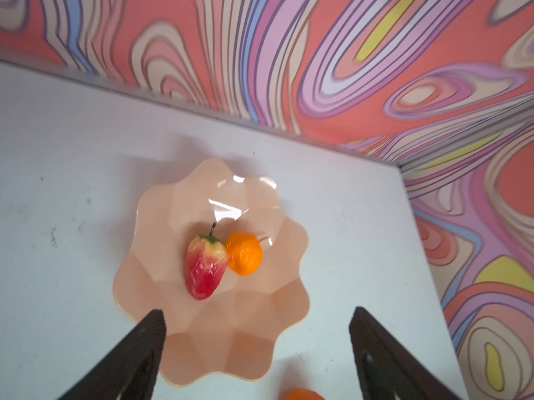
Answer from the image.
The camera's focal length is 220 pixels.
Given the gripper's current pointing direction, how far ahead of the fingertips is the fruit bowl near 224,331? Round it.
About 13 centimeters, forward only.
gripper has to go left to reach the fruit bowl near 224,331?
Yes.
